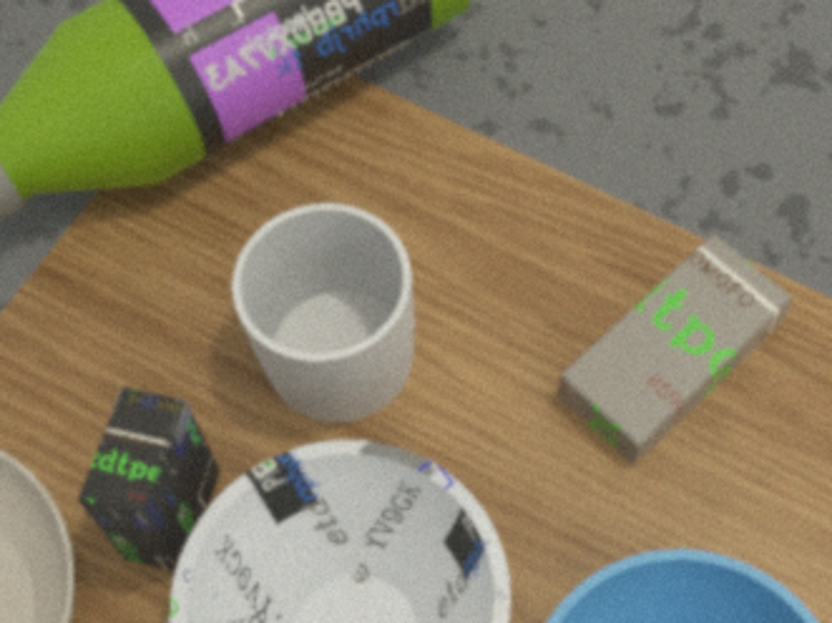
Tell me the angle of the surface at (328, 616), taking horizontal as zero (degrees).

~0 degrees

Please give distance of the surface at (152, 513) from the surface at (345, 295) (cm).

~10.5 cm

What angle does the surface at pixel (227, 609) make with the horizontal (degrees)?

~60 degrees

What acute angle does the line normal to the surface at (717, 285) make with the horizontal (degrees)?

~90 degrees

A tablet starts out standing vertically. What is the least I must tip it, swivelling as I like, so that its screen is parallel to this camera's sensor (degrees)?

~63 degrees

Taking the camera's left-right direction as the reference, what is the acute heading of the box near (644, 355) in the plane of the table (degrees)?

~43 degrees

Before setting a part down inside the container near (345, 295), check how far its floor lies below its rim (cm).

~4.6 cm

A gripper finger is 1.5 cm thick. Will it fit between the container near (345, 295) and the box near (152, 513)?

Yep

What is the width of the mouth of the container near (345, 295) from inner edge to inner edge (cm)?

~4.5 cm

